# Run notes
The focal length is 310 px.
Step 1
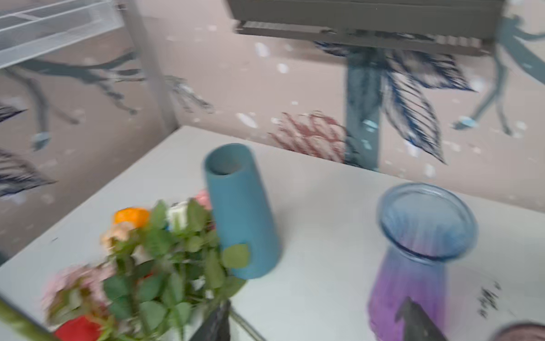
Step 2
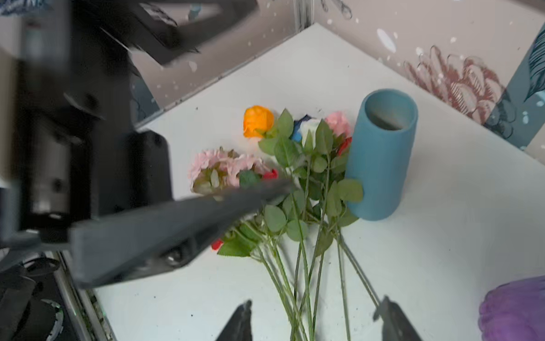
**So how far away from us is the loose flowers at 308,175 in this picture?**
530 millimetres.

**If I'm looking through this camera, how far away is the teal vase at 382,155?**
375 millimetres.

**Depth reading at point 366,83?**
689 millimetres.

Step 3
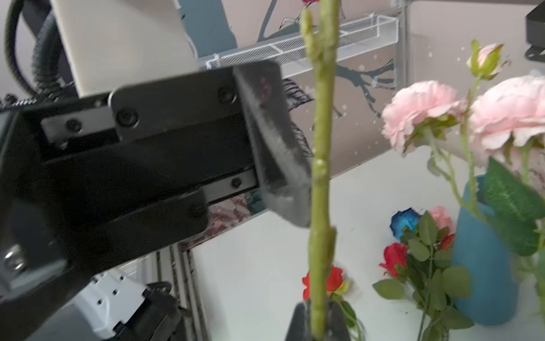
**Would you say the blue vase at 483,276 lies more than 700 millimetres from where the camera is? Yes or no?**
No.

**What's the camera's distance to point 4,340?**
82 millimetres.

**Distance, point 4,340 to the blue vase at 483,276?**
492 millimetres.

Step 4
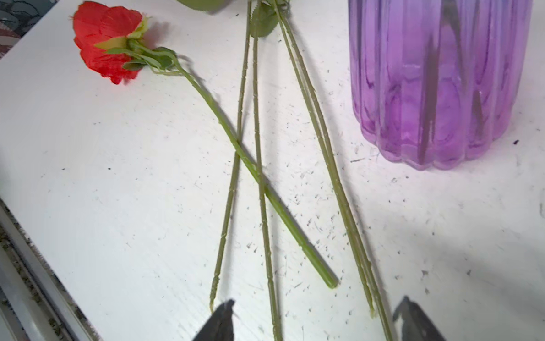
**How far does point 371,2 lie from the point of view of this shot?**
121 millimetres.

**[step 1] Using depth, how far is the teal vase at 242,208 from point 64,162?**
553 millimetres.

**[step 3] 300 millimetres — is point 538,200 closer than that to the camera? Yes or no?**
Yes.

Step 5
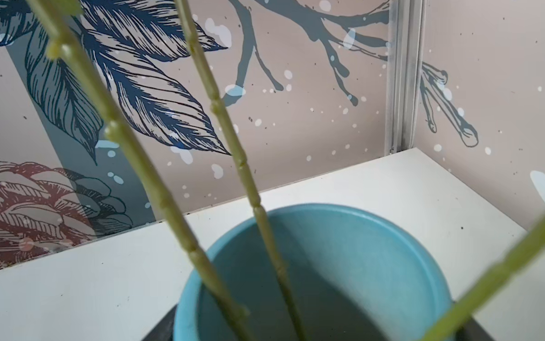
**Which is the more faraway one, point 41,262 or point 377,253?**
Point 41,262.

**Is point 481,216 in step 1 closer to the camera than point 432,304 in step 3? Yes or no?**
No.

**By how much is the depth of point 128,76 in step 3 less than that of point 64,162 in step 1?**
663 millimetres.

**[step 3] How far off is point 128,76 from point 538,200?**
238 millimetres.

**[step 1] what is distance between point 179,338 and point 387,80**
546 millimetres.

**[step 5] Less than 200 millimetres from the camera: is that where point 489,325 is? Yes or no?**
No.

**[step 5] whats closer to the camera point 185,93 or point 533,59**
Point 533,59.

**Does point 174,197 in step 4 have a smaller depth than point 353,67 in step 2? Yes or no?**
Yes.

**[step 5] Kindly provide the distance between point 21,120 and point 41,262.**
173 millimetres.

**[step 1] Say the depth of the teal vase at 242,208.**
458 millimetres.

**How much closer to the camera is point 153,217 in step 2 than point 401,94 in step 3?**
123 millimetres.

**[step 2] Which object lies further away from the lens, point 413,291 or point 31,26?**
Point 413,291.

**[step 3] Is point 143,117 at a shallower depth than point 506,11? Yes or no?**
Yes.

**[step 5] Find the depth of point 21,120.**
449 millimetres.

